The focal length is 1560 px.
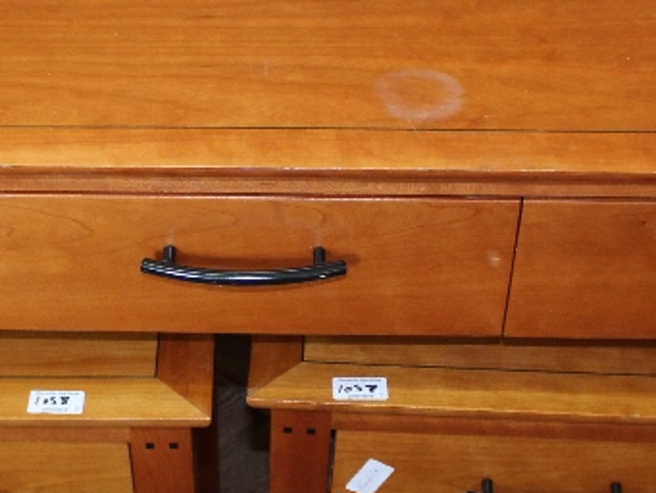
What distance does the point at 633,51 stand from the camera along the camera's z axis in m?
1.08

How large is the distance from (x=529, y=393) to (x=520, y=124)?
0.23 m

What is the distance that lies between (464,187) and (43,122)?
0.89ft

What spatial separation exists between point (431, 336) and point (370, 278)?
0.40ft

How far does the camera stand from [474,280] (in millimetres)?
1050

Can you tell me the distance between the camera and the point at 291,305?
3.47 ft

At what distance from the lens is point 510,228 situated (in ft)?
3.34

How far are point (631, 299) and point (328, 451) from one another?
10.1 inches

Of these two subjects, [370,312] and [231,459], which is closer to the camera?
[370,312]

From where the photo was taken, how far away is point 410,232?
1.02 meters

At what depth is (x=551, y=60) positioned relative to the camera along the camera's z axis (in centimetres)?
106

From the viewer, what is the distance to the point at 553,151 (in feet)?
3.23

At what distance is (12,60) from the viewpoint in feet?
3.42

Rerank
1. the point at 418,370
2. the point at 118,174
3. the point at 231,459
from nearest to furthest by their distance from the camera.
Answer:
the point at 118,174 → the point at 418,370 → the point at 231,459

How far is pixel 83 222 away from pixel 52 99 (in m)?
0.08

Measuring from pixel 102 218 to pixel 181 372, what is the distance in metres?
0.18

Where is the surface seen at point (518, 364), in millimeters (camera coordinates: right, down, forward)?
(141, 88, 1161)

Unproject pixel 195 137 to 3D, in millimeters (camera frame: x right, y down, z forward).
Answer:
(-84, -69, 984)

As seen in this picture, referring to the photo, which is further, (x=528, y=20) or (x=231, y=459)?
(x=231, y=459)

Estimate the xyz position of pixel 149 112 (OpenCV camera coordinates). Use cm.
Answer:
(-12, -9, 100)

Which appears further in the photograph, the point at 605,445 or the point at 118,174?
the point at 605,445

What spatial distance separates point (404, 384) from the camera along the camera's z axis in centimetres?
113

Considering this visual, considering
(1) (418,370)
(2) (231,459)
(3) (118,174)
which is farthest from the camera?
(2) (231,459)
